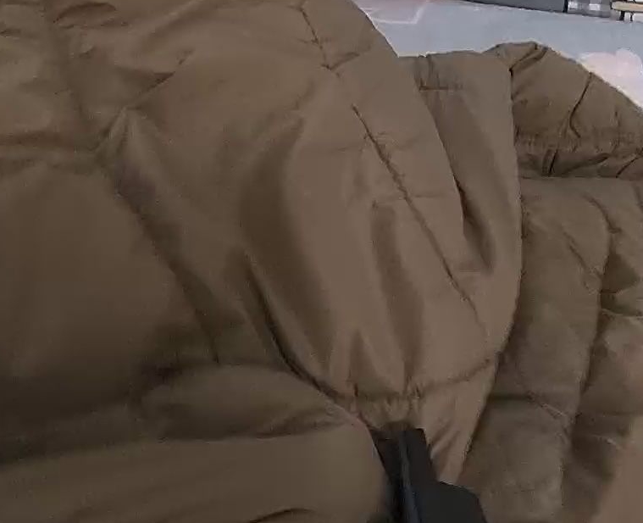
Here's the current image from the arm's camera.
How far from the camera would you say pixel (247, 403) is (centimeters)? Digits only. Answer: 9.7
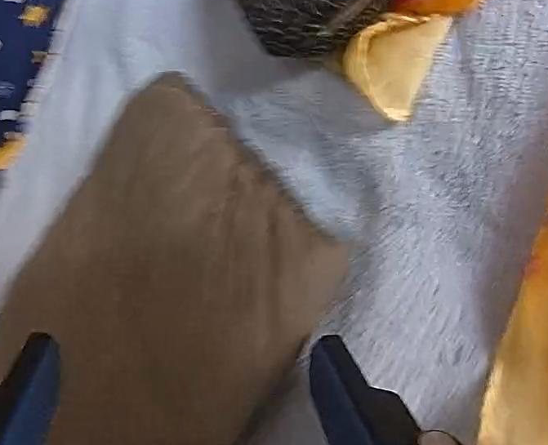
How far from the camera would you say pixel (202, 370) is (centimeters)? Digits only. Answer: 16.3
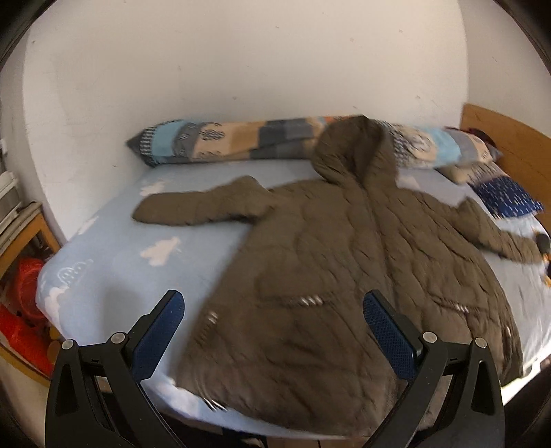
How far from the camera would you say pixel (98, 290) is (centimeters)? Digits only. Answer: 34.1
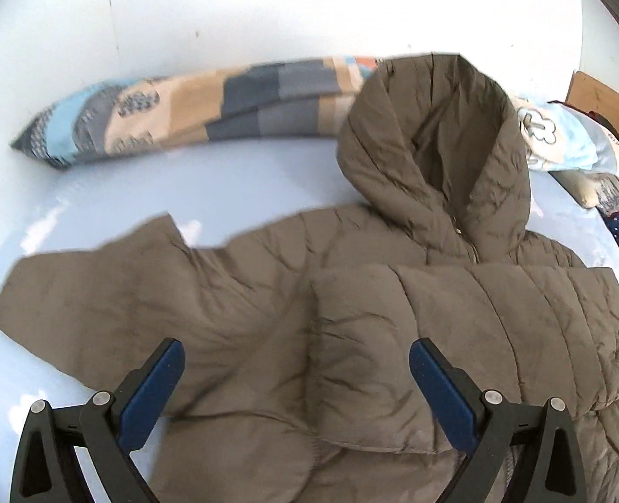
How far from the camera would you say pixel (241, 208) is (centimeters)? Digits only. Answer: 34.5
